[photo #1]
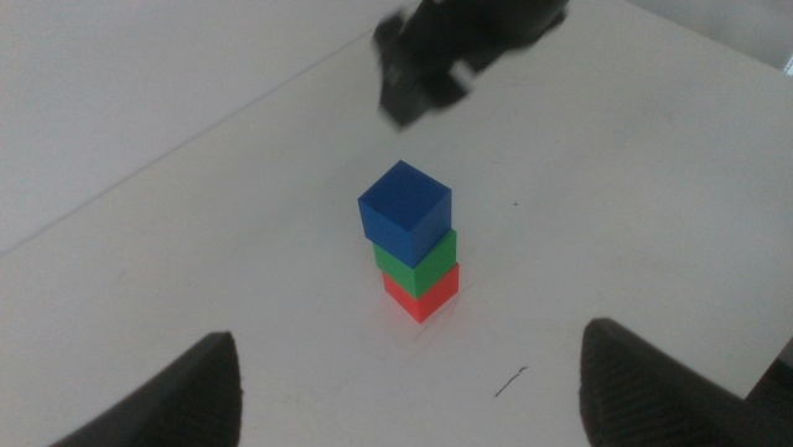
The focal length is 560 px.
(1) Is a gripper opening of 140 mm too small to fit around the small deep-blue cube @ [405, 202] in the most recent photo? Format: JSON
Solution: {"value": false}
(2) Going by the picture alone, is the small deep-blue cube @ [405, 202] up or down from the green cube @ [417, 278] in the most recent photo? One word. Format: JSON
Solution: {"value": "up"}
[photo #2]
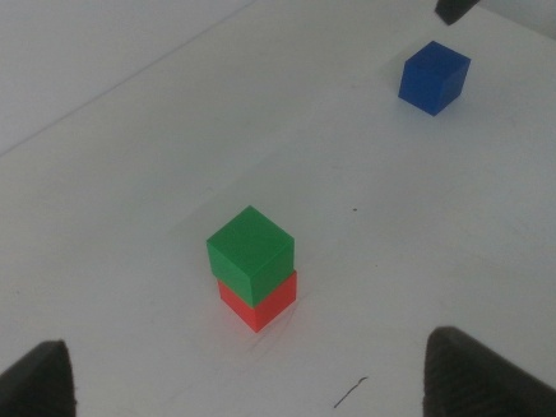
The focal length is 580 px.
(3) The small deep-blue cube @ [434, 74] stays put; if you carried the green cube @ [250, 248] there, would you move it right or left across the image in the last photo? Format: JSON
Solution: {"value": "right"}
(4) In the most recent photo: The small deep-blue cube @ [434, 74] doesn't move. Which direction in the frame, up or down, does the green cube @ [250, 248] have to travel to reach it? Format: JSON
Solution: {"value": "up"}
